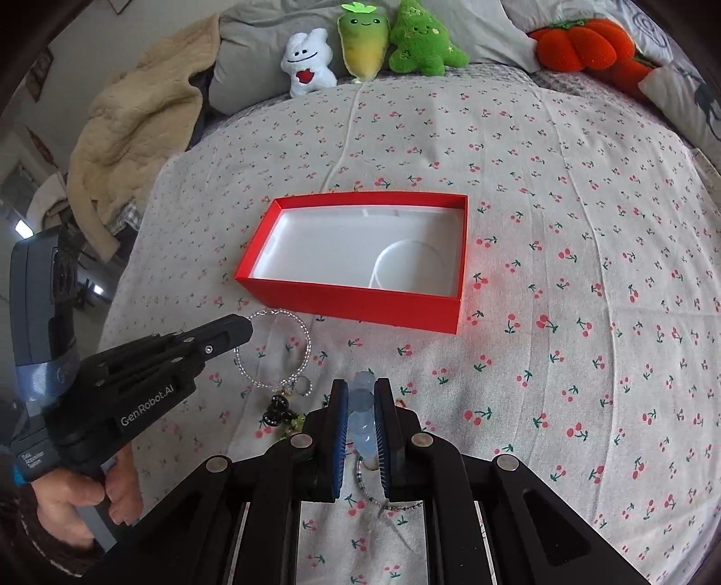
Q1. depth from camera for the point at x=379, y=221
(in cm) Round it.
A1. 22 centimeters

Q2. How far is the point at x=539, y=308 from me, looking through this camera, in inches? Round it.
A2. 7 inches

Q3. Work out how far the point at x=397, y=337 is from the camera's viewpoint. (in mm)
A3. 211 millimeters

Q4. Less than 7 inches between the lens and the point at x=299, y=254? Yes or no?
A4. no

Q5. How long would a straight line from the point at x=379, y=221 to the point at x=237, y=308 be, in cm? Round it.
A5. 16 centimeters

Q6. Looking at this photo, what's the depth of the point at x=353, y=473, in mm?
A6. 175 millimeters

